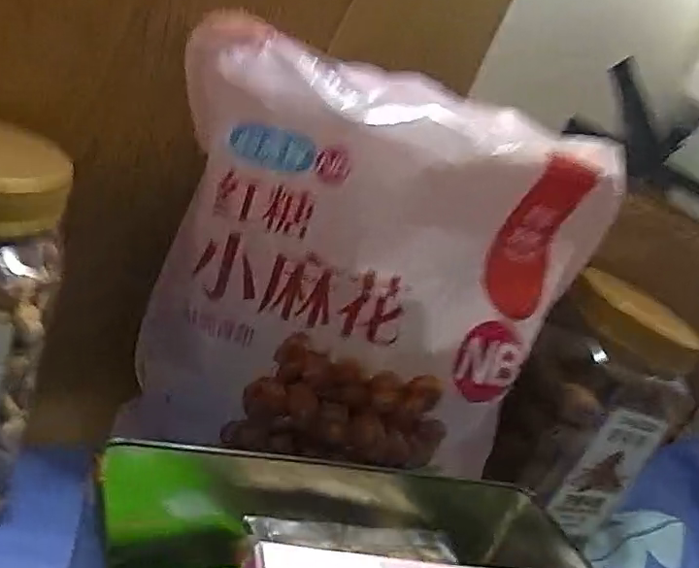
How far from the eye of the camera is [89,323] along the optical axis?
346mm

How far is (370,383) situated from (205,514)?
0.108 meters

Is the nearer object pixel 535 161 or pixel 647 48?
pixel 535 161

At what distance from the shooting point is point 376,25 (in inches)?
13.54

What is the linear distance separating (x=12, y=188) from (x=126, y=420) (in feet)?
0.503

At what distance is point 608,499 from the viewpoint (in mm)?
427

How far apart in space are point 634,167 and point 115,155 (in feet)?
1.057

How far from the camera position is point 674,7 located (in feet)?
1.337

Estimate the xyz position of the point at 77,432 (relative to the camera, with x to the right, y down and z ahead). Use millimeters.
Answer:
(-142, 74, 352)

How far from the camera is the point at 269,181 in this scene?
0.990 feet

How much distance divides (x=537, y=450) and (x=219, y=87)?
27.1 centimetres

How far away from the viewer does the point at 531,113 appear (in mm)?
408

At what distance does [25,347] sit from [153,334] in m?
0.079

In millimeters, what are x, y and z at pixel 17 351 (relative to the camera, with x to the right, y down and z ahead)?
(-126, 22, 254)

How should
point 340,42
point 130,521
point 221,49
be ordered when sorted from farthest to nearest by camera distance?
1. point 340,42
2. point 221,49
3. point 130,521

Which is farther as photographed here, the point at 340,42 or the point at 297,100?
the point at 340,42

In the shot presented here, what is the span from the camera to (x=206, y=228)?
30.8 cm

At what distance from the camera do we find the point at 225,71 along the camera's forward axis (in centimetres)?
29.4

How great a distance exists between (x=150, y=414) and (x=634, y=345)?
0.267 metres

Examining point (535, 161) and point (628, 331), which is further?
point (628, 331)

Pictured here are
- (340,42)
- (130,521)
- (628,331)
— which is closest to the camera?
(130,521)

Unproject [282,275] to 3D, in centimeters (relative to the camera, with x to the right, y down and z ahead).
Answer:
(-2.9, -0.4, 31.3)

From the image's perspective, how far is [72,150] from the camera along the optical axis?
31.3 centimetres
